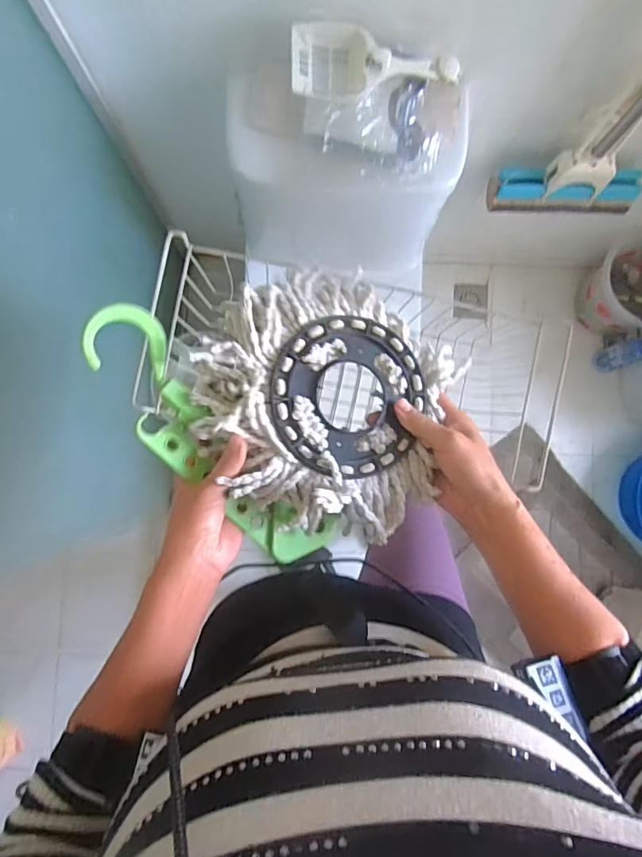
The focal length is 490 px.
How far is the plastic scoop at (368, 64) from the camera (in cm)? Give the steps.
Edge pixels: (290, 58), (460, 75)
Actual size ≈ 23.1 cm
Apparent size = √((460 − 290)² + (75 − 58)²) = 171 px
Depth = focal length × actual size ÷ apparent size = 490 × 23.1 ÷ 171 = 66.2 cm
